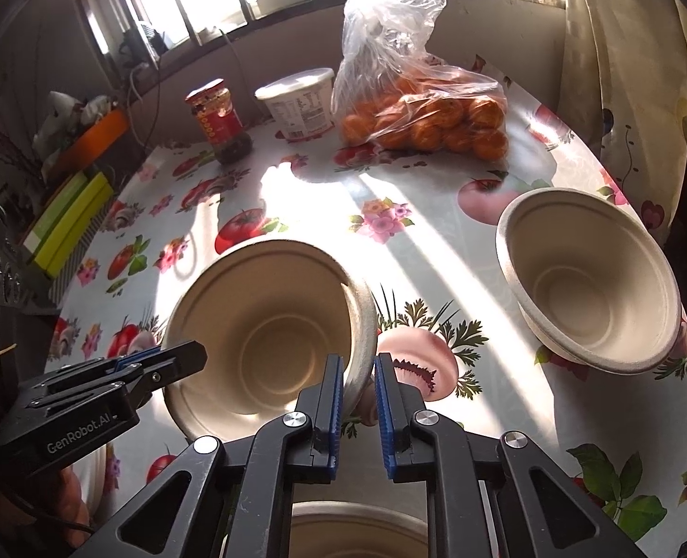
Out of pixel (382, 409) and pixel (397, 190), the one further from the camera is pixel (397, 190).
The z-distance from the camera to pixel (133, 192) is forty-six centimetres.
Pixel (147, 178) and pixel (417, 134) differ in depth, and the closer of them is pixel (417, 134).
The depth at pixel (402, 451) is seven centimetres.
The depth of pixel (174, 364) is thirteen centimetres.
